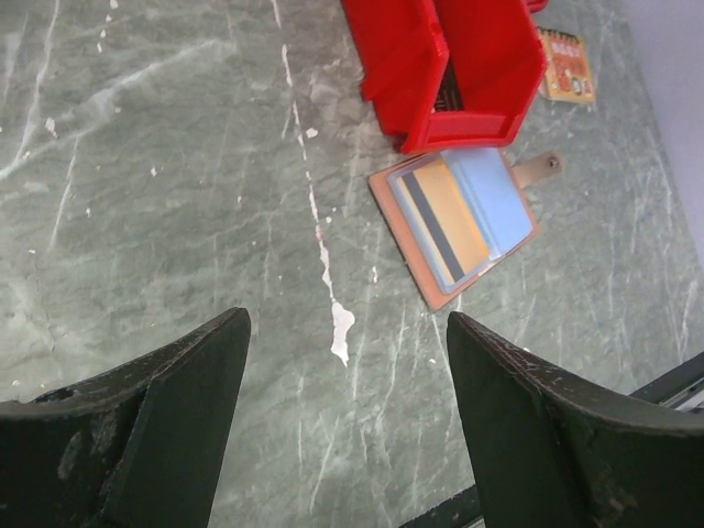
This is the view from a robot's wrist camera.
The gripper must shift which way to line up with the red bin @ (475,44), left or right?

Hmm, right.

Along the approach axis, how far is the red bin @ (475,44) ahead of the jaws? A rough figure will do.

Still 29 centimetres.

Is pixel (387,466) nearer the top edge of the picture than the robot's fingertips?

No.

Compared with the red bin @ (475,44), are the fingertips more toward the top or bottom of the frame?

The fingertips are nearer the bottom of the frame than the red bin @ (475,44).

